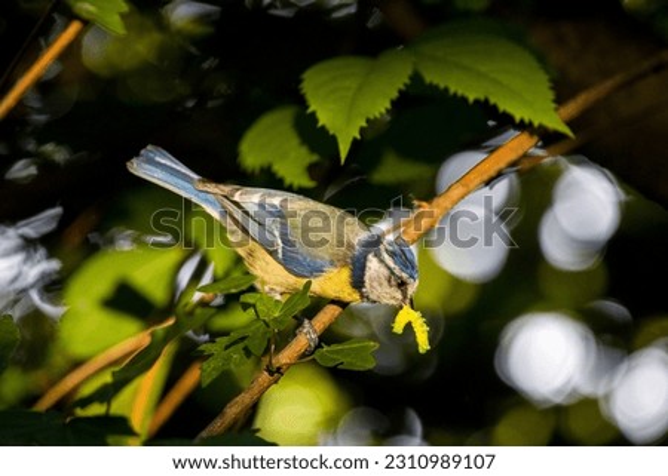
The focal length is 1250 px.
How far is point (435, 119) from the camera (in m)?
0.449
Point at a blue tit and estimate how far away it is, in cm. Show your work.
Location: (294, 238)
Edges: (128, 163), (413, 291)
Span in the image = sqrt((413 - 128)^2 + (291 - 163)^2) = 312 px
True span ≈ 12.2 cm
Depth = focal length * true span / span in the image = 1250 * 12.2 / 312 = 48.9 cm
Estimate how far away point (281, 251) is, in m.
0.496
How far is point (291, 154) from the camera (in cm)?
42.3
